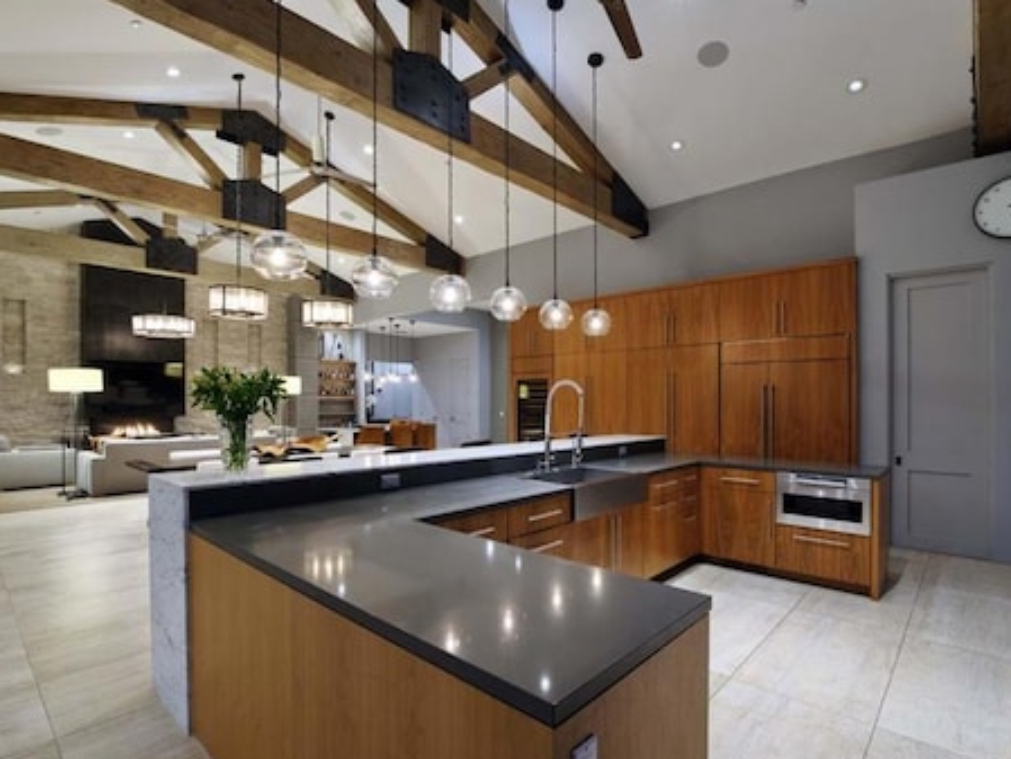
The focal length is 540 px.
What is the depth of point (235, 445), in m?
2.50
